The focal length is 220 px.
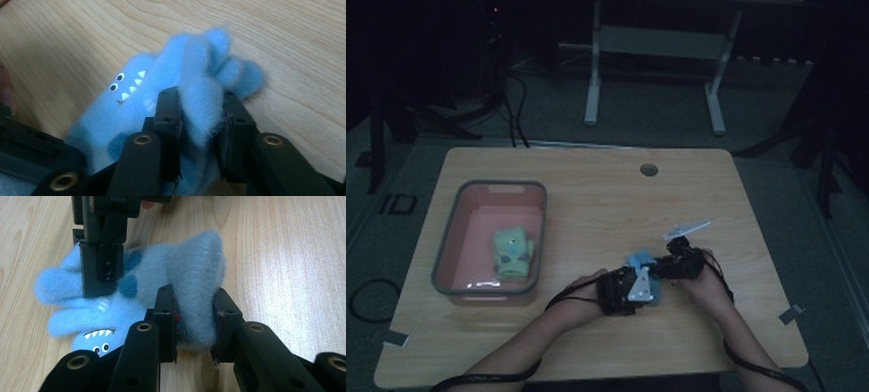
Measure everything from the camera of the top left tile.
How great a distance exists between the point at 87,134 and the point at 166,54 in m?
0.05

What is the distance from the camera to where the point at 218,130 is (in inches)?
3.02

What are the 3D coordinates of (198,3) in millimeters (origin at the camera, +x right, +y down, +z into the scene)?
(17, -64, 146)

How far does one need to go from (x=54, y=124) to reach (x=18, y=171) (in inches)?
2.52

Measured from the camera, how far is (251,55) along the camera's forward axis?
0.396 feet

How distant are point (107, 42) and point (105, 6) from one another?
37 millimetres

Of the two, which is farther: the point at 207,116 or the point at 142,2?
the point at 142,2

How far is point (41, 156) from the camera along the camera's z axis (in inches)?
3.15

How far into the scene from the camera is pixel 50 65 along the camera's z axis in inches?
6.47

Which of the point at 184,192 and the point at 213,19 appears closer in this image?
the point at 184,192

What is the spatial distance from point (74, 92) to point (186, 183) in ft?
0.35

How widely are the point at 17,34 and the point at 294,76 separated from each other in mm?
221

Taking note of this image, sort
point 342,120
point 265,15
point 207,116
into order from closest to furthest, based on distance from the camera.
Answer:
point 207,116 → point 342,120 → point 265,15

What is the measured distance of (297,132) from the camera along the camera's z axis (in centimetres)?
10.0

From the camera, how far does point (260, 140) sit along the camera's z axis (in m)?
0.07

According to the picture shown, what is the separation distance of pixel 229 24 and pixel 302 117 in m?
0.07

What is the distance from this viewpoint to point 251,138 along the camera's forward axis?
0.07m

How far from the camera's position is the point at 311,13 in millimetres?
120

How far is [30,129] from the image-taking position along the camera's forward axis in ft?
0.29

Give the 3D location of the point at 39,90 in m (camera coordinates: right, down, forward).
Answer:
(-0.097, -0.005, 0.158)

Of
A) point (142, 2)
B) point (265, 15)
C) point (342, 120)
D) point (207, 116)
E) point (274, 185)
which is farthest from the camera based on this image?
point (142, 2)

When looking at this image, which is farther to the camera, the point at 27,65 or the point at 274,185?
the point at 27,65

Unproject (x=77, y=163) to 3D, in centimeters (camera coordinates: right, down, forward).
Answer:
(-3.8, 2.6, 8.6)
